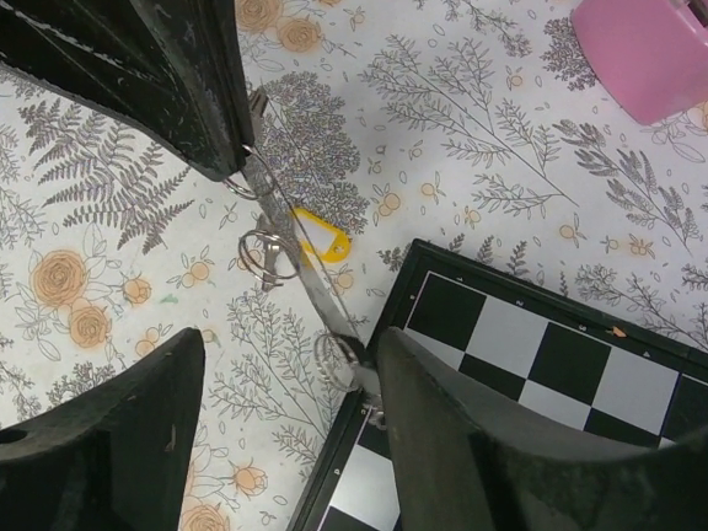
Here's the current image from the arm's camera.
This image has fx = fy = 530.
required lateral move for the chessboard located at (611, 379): Right
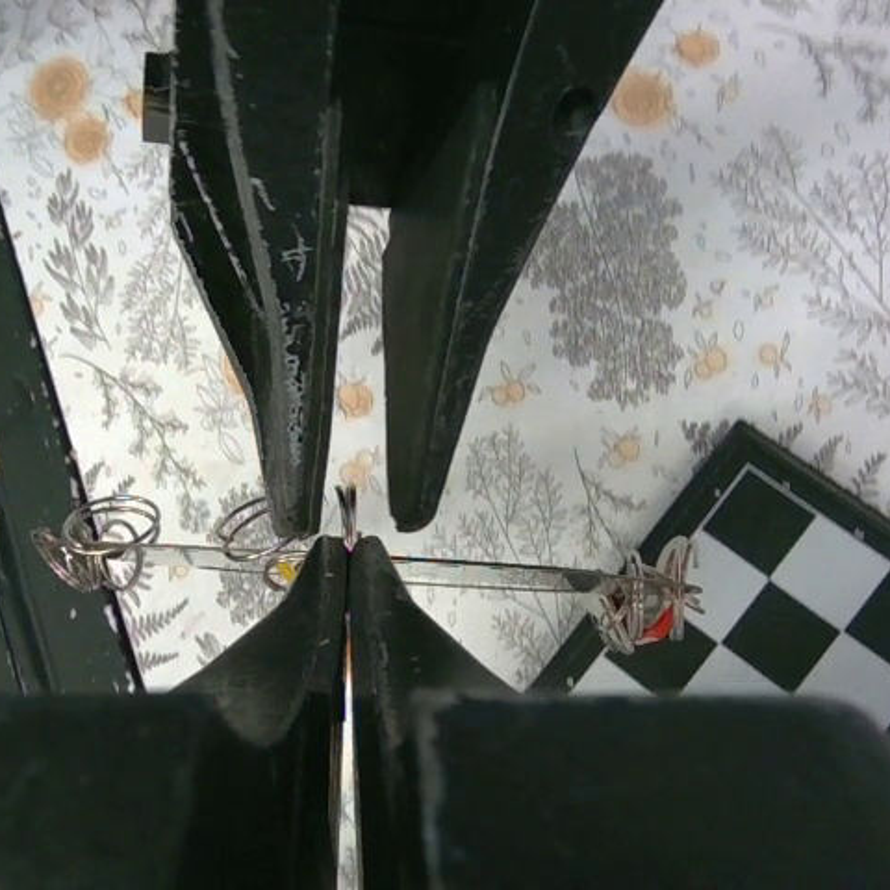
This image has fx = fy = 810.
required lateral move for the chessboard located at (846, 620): Right
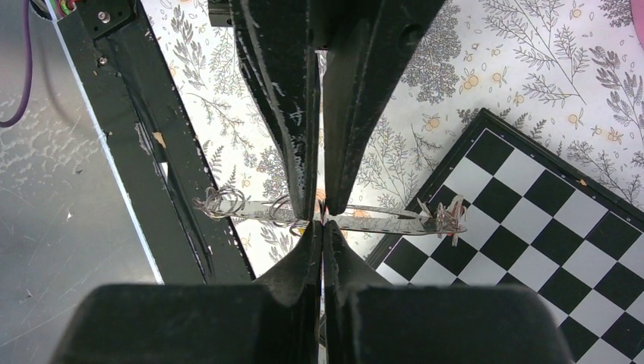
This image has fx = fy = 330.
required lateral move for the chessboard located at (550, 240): Right
